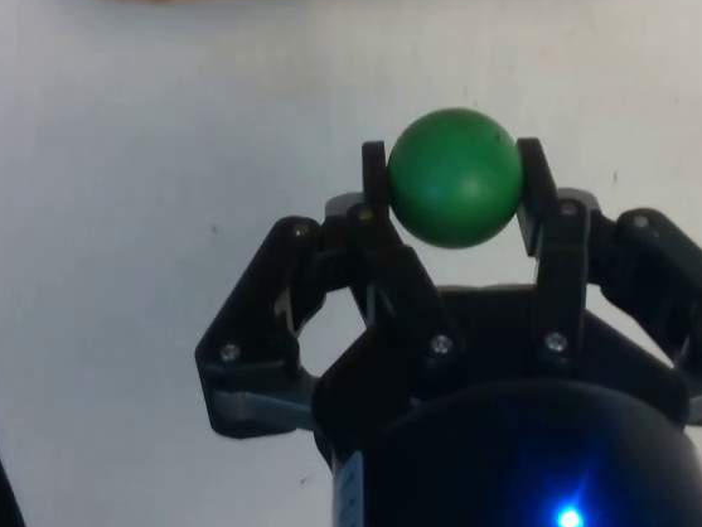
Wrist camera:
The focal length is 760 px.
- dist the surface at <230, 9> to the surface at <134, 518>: 40.9 cm
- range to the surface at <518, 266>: 47.8 cm
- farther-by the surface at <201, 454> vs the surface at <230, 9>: 17.0 cm
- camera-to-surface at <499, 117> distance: 43.0 cm
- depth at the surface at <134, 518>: 61.1 cm
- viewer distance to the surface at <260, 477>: 58.4 cm
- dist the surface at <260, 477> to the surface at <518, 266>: 25.9 cm
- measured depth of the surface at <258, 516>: 60.7 cm
